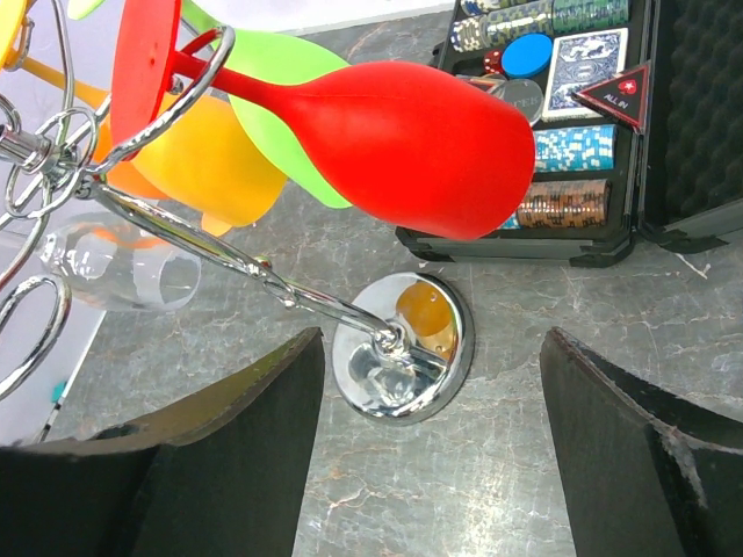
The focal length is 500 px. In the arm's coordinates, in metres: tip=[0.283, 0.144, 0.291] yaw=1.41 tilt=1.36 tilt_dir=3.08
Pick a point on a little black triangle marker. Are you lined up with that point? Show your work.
Little black triangle marker: pixel (612, 96)
Spot straight below the gripper: (593, 447)
Offset right in the image ≈ 0.061 m
Offset up in the image ≈ 0.264 m
Image right, in the arm's axes = (cos(yaw), sin(yaw)) = (cos(1.41), sin(1.41)) = (0.160, 0.987)
Image up, in the arm's axes = (-sin(yaw), cos(yaw)) = (-0.987, 0.160)
Move = offset right * image right + offset up * image up = 0.061 * (0.160, 0.987) + 0.264 * (-0.987, 0.160) = (-0.251, 0.102) m
Target = tip + move = (0.283, 0.144) + (-0.251, 0.102) = (0.032, 0.246) m
Distance to move = sqrt((-0.251)^2 + 0.102^2) = 0.271 m
Lined up (within 0.02 m)? 0.271 >= 0.02, so no
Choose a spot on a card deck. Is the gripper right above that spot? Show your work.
Card deck: pixel (582, 57)
Spot straight below the gripper: (593, 447)
Offset right in the image ≈ 0.044 m, ignoring height (the point only appears left of the landing spot because of the viewpoint)
Offset up in the image ≈ 0.324 m
Image right, in the arm's axes = (cos(yaw), sin(yaw)) = (cos(1.41), sin(1.41)) = (0.160, 0.987)
Image up, in the arm's axes = (-sin(yaw), cos(yaw)) = (-0.987, 0.160)
Move = offset right * image right + offset up * image up = 0.044 * (0.160, 0.987) + 0.324 * (-0.987, 0.160) = (-0.313, 0.095) m
Target = tip + move = (0.283, 0.144) + (-0.313, 0.095) = (-0.030, 0.239) m
Distance to move = sqrt((-0.313)^2 + 0.095^2) = 0.327 m
Lined up (within 0.02 m)? 0.327 >= 0.02, so no
